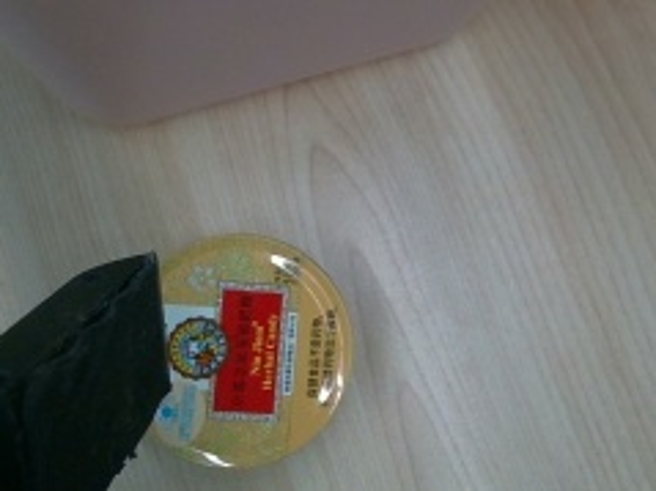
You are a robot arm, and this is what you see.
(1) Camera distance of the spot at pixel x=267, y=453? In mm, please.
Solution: Roughly 178 millimetres.
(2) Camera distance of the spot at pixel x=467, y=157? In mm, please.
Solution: Roughly 218 millimetres.
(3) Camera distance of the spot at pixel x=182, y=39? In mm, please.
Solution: Roughly 152 millimetres.
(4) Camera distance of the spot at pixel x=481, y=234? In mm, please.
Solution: Roughly 216 millimetres.
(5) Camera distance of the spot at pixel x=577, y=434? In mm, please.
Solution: Roughly 212 millimetres.
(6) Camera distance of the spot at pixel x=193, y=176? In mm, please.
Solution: Roughly 208 millimetres.
